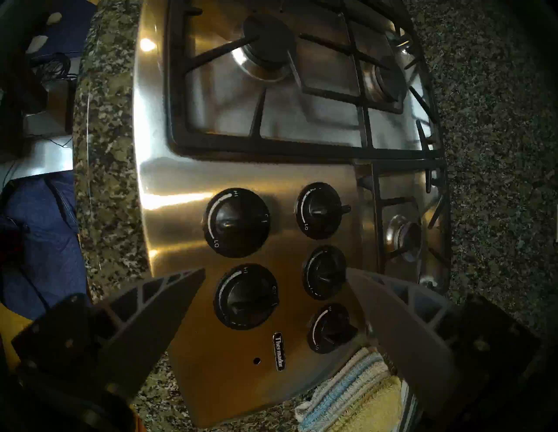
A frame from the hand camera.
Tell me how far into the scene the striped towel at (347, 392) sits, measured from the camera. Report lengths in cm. Somewhere near 23.1 cm.
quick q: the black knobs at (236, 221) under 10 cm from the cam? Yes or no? No.
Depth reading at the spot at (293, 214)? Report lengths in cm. I'd estimate 23.8 cm.
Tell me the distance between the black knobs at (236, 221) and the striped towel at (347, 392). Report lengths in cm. 25.3 cm
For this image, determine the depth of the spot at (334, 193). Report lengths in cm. It's 25.6 cm away.
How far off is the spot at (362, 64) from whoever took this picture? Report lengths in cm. 27.8 cm.
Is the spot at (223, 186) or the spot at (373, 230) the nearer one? The spot at (223, 186) is nearer the lens.
